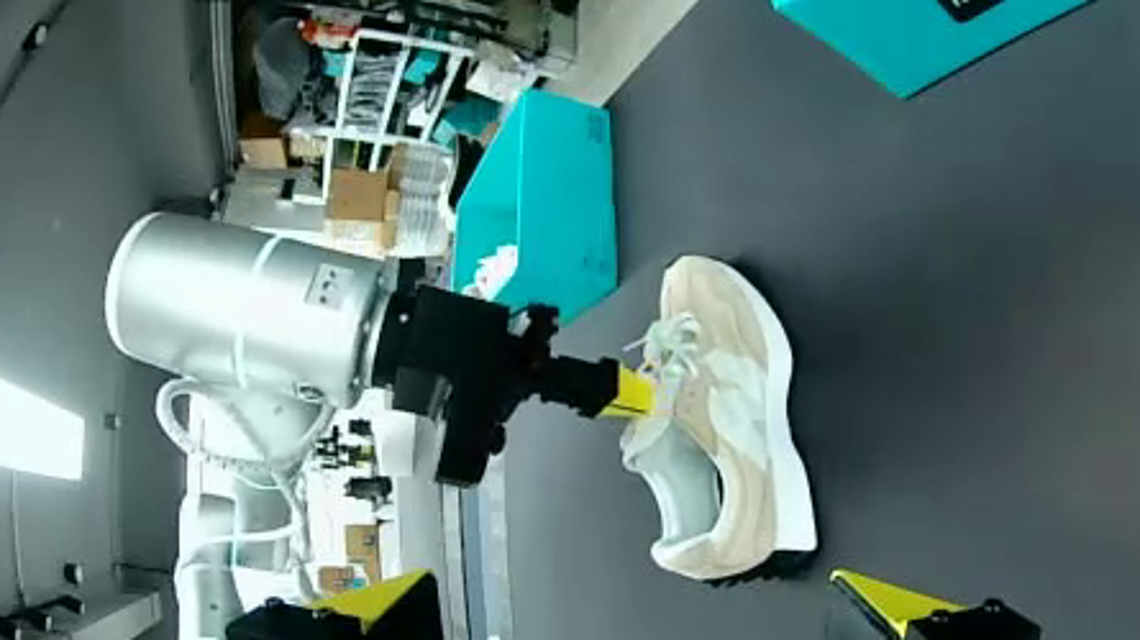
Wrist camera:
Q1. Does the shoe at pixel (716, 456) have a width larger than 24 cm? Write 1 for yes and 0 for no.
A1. 0

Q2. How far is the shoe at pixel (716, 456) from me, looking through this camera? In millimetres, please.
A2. The shoe at pixel (716, 456) sits about 382 mm away.

